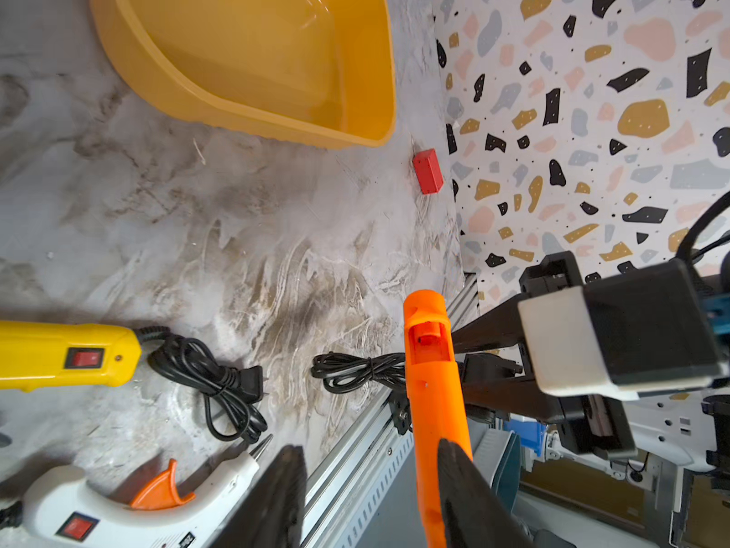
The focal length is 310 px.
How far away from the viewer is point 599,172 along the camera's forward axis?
53.7cm

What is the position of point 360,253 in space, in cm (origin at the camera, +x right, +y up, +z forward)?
(-0.6, 2.3, 38.9)

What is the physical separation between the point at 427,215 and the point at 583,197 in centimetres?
30.0

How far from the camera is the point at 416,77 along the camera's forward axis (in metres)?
0.50

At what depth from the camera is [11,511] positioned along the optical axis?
6.14 inches

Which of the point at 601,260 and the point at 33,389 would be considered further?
the point at 601,260

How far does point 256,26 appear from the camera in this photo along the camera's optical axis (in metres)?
0.27

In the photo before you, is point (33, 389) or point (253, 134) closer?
point (33, 389)

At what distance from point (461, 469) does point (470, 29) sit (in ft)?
2.29

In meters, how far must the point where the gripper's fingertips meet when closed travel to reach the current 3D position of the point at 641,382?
0.08

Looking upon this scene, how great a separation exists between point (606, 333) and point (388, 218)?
0.36 meters

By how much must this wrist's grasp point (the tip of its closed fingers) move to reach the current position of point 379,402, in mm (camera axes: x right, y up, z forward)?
(19, -116, 335)

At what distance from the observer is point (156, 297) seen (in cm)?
21.5

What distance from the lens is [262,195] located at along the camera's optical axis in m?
0.28

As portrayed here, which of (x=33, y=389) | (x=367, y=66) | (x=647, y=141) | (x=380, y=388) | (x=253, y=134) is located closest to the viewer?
(x=33, y=389)

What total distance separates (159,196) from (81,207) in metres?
0.04

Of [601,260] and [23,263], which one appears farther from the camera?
[601,260]

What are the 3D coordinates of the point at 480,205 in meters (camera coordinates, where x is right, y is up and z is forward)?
(0.251, 0.137, 0.665)

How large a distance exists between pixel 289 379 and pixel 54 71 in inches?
10.16

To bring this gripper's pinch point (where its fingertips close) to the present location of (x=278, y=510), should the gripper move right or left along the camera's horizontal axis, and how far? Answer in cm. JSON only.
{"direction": "left", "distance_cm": 2.2}

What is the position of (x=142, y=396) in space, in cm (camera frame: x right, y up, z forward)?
(-15.0, -7.8, 20.9)

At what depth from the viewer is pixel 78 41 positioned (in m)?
0.19

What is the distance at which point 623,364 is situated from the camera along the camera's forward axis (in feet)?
0.29

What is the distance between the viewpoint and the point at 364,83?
1.106ft

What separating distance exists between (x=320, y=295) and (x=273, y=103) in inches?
6.95

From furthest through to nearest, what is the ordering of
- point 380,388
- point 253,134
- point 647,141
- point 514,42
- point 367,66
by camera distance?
1. point 514,42
2. point 647,141
3. point 380,388
4. point 367,66
5. point 253,134

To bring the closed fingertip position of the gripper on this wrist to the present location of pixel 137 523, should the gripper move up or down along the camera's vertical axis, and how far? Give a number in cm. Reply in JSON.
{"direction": "down", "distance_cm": 9.1}
